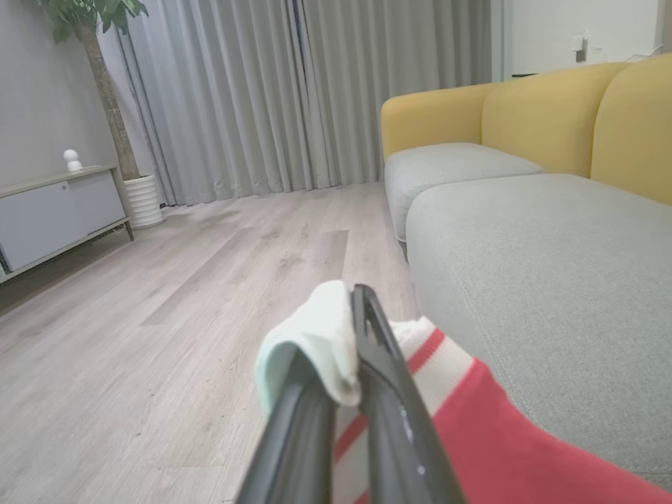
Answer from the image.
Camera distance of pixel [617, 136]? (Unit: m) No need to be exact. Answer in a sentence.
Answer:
The camera sees pixel [617, 136] at a depth of 1.08 metres.
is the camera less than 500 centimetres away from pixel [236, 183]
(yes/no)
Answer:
Yes
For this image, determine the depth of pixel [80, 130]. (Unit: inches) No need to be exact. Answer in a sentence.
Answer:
In camera coordinates, pixel [80, 130] has a depth of 103 inches.
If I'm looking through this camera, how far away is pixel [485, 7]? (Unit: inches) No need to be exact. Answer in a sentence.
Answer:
Pixel [485, 7] sits 115 inches from the camera.
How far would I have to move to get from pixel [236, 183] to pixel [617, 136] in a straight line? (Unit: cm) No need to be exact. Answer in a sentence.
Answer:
The distance of pixel [236, 183] from pixel [617, 136] is about 296 centimetres.
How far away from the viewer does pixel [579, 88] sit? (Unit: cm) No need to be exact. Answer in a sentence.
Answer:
In this image, the depth of pixel [579, 88] is roughly 127 centimetres.
